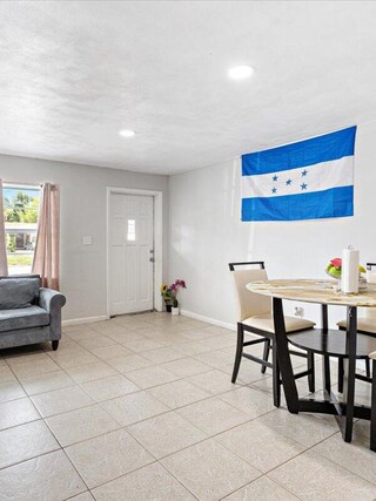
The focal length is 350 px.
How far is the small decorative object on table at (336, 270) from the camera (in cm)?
258.6
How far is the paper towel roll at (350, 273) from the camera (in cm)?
233.0
